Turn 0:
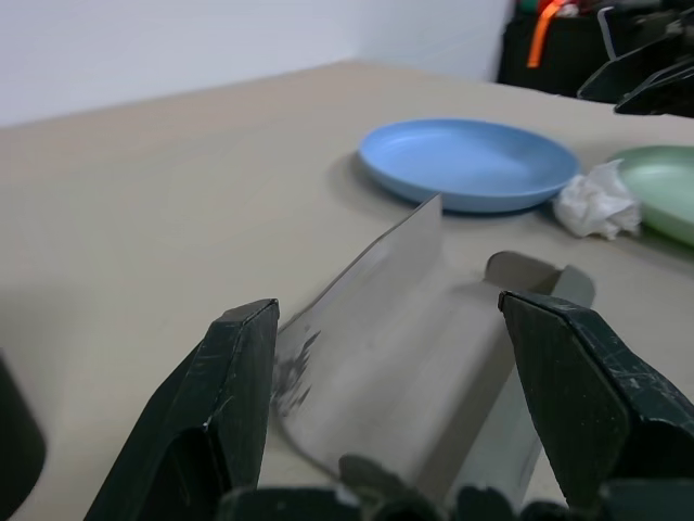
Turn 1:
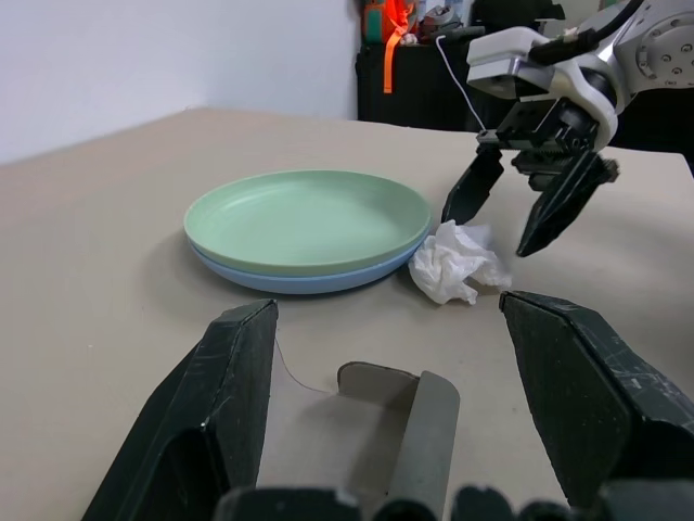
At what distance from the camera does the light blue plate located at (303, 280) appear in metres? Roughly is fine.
0.27 m
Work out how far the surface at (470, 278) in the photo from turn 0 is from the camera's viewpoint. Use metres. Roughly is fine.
0.26 m
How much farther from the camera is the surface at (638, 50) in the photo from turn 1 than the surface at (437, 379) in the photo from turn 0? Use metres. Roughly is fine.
0.07 m
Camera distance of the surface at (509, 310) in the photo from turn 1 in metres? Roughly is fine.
0.10 m
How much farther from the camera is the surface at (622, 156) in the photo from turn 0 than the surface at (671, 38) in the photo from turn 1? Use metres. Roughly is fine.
0.14 m
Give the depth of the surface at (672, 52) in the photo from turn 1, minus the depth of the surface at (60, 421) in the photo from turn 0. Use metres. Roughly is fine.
0.08 m
